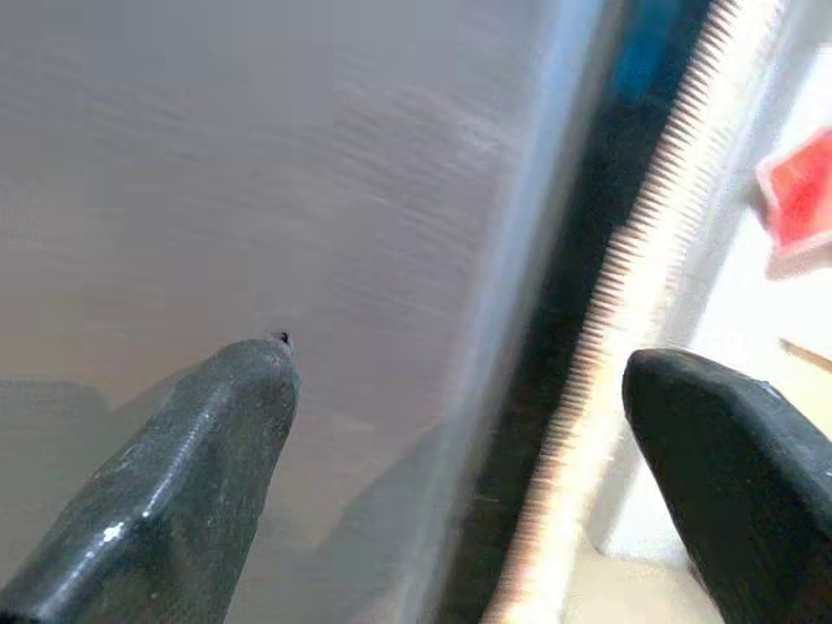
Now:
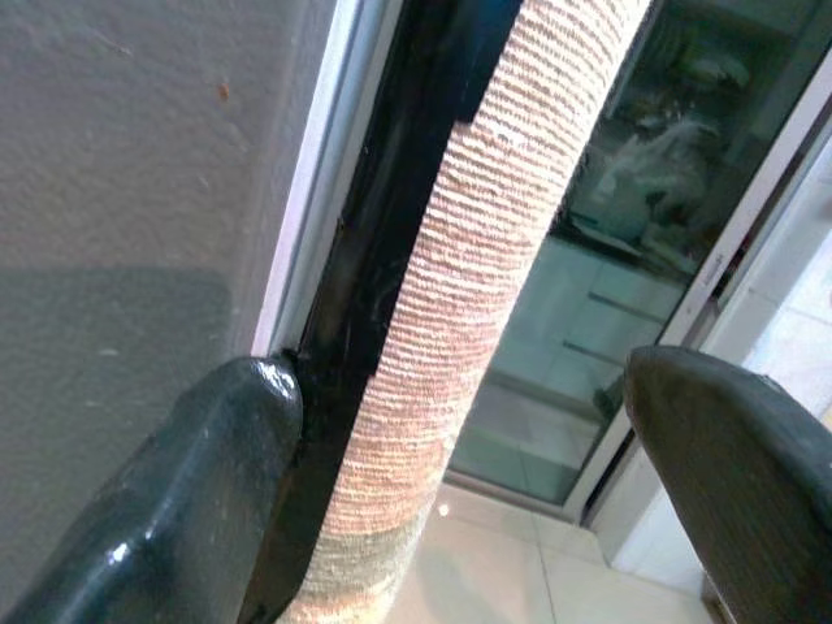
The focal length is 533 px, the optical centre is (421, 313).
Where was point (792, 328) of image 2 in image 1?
[716, 292]
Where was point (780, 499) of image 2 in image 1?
on the gripper
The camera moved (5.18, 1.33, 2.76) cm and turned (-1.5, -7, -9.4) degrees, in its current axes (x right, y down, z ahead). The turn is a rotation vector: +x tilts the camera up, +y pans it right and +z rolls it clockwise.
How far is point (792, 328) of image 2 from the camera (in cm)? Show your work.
Same point in image 1: (716, 292)
Lens distortion: small
Corrected for the turn = (716, 292) rotated by (1.5, 7, 9.4) degrees = (808, 334)
Parallax in x = 808 - 792 = 16 px
Pixels from centre = 808 - 421 = 387 px
Depth = (focal length * move right - pixels from centre * move ahead) / parallax = (533 * 5.18 - 387 * 2.76) / 16 = (2760.94 - 1068.12) / 16 = 1692.82 / 16 = 105.8 cm
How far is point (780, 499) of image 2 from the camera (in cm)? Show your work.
Same point in image 1: it moves with the camera, so can't triangulate
Estimated depth ≈ 6.4 cm
